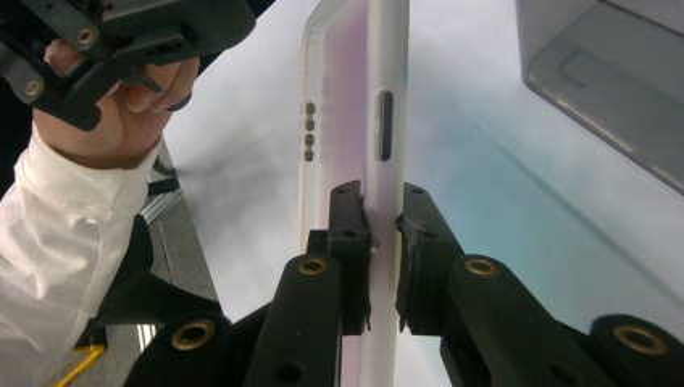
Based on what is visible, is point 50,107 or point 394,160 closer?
point 394,160

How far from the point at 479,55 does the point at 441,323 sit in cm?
23.2

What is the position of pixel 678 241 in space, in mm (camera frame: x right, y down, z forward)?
(166, 23, 171)

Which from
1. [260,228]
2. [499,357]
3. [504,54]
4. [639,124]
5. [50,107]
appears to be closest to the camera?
[499,357]

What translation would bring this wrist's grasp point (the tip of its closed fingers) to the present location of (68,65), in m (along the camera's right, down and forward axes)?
(-0.111, -0.056, 0.018)

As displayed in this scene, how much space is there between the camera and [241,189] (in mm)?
328

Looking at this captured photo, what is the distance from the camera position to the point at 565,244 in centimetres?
19.3

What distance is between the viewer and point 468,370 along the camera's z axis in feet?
0.213

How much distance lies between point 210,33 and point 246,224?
0.218 meters

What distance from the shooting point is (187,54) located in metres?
0.119

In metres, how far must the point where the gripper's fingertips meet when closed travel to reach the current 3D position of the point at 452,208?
0.133

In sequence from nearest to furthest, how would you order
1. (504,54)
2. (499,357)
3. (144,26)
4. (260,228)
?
(499,357), (144,26), (504,54), (260,228)

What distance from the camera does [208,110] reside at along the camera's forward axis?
0.392 m

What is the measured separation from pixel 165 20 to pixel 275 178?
208 mm

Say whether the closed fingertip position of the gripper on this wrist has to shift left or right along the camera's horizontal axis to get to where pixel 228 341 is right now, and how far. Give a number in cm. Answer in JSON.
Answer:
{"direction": "left", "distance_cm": 2.7}

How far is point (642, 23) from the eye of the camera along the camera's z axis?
12.0cm

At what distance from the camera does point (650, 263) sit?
173mm

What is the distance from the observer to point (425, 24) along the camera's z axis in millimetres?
286

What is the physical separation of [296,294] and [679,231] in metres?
0.206

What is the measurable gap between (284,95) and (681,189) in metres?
0.294

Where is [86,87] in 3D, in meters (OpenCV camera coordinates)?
(-0.094, -0.039, 0.128)

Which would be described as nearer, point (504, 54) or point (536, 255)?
point (536, 255)

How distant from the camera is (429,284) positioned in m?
0.078

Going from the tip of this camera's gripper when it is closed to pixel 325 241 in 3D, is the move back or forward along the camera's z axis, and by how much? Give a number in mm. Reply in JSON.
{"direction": "back", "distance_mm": 24}

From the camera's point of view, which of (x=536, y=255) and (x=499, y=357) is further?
(x=536, y=255)

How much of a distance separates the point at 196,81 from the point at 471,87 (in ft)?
1.066

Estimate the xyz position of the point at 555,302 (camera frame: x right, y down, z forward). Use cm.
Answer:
(11.6, 5.8, 18.7)
